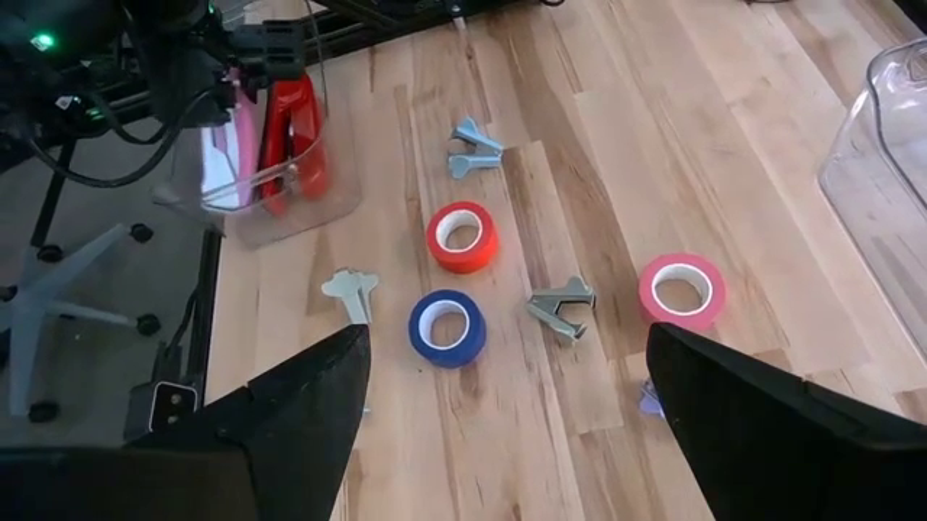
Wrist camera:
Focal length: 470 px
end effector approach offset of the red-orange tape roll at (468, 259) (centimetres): 29.0
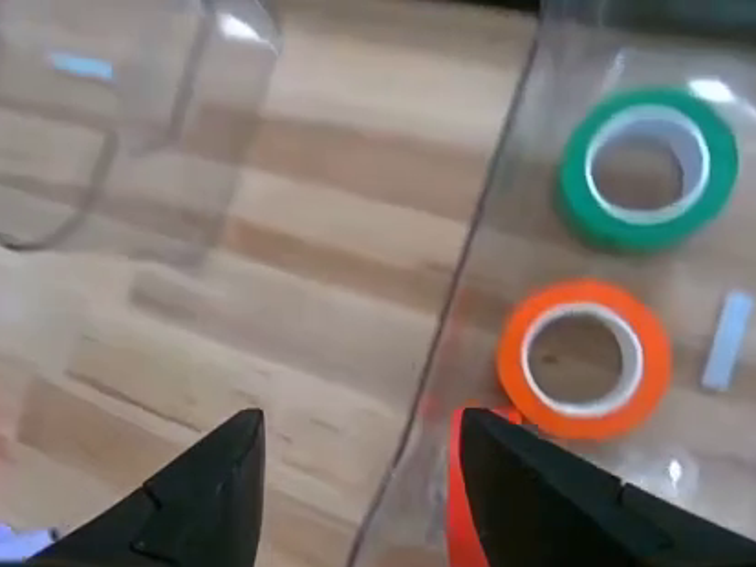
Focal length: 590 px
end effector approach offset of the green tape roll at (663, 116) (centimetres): 14.3
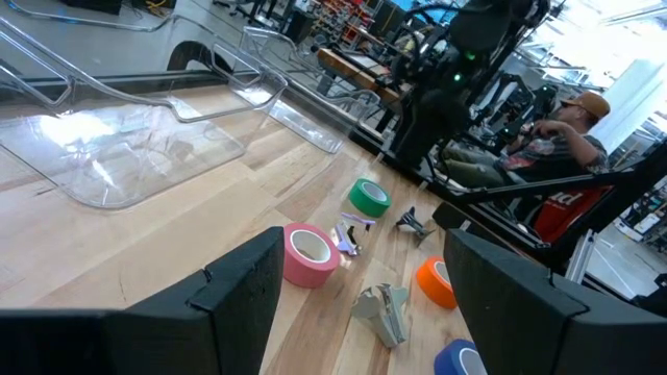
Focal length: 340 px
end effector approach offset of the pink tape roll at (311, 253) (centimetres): 19.0
